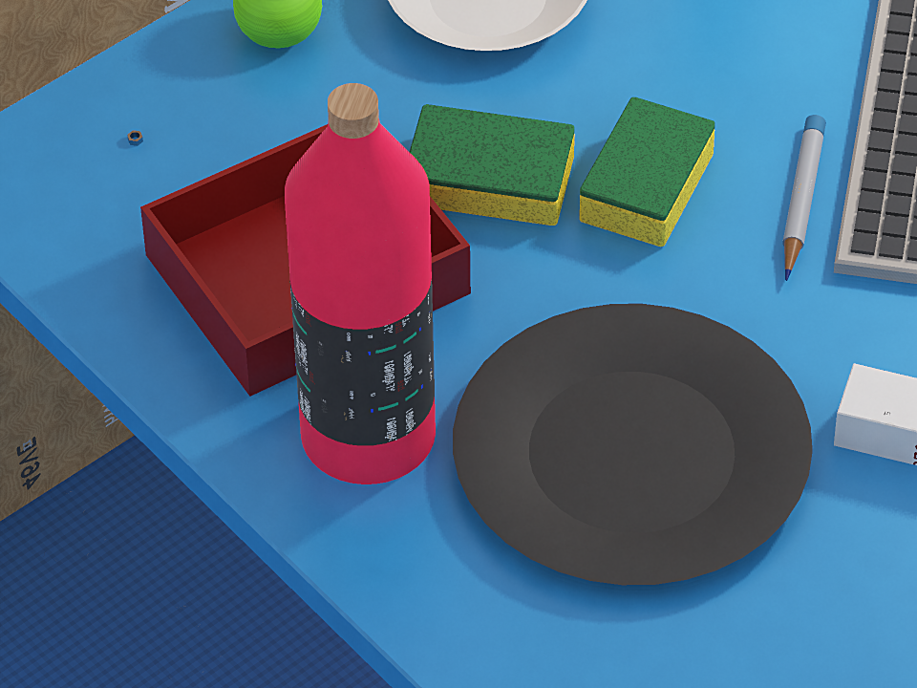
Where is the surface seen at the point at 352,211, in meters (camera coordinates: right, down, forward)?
(-0.063, -0.079, 2.284)

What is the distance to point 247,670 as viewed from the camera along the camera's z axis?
3262 millimetres

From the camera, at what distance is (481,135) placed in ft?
8.61

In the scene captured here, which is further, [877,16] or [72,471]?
[72,471]

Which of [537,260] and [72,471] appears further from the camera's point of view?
[72,471]

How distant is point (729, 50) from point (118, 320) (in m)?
0.49

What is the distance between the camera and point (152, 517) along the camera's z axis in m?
3.37

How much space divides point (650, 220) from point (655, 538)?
0.834 feet

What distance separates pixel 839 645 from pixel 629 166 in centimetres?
39.4

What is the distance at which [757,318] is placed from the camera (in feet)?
8.39

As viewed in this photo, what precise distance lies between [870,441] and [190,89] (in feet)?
1.84

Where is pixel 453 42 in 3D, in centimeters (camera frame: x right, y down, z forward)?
(-0.4, -21.2, 269.3)

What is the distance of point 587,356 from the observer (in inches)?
99.42

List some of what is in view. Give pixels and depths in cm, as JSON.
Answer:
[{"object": "plate", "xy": [632, 443], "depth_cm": 248.4}, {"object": "bottle", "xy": [361, 296], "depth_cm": 232.8}]

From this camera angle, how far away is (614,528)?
244.0cm

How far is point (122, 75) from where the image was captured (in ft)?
8.88

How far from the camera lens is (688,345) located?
99.49 inches

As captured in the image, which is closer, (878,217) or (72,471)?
(878,217)
